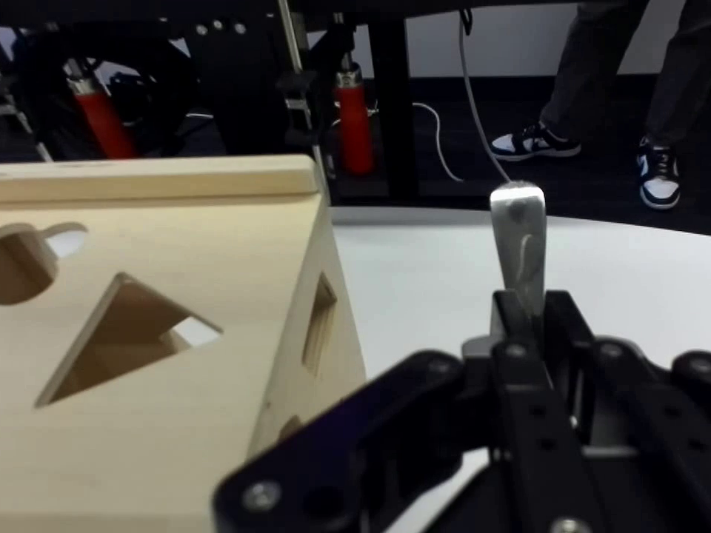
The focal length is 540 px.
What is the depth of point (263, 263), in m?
0.175
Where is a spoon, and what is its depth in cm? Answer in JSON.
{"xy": [519, 222], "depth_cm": 18.7}
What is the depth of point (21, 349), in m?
0.154
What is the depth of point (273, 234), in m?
0.185
